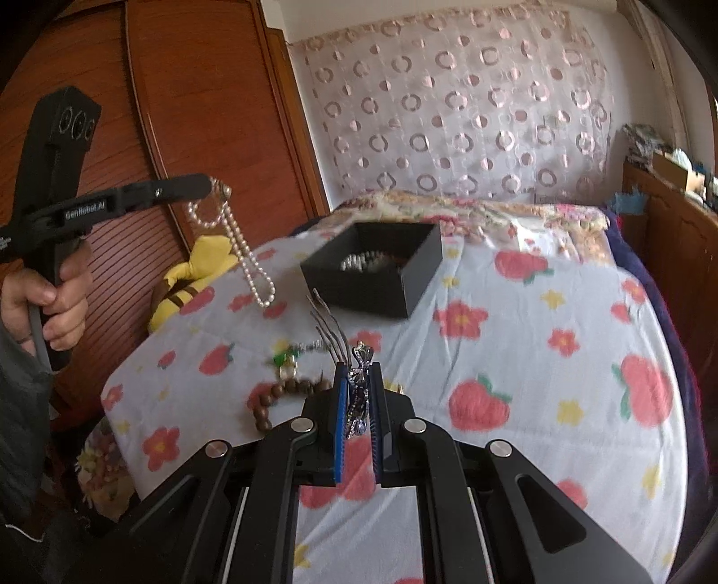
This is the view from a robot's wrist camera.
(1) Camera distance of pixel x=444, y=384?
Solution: Maybe 20.8 cm.
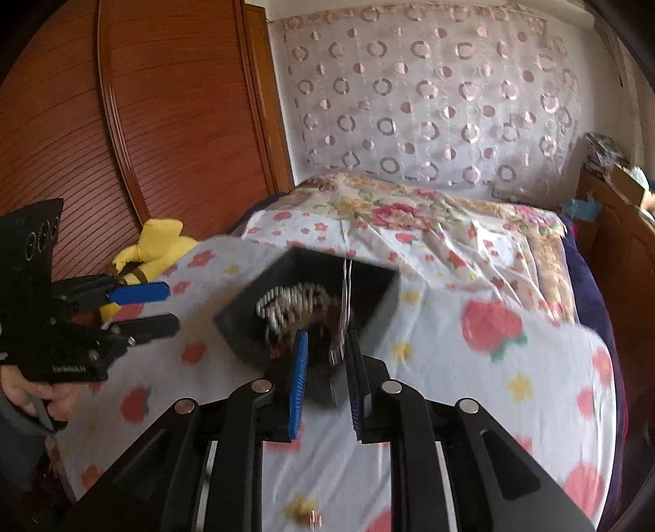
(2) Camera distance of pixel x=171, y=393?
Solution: Maybe 20.5 cm.
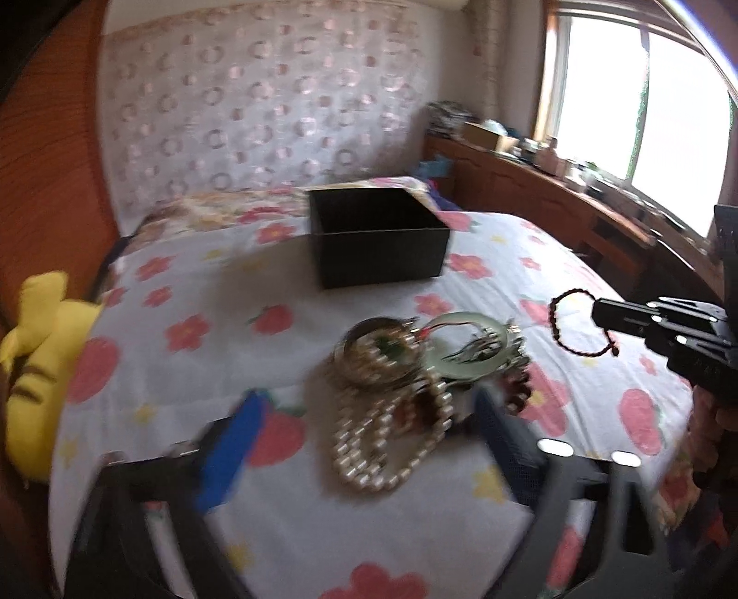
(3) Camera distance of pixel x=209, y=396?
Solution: Maybe 16.8 cm.
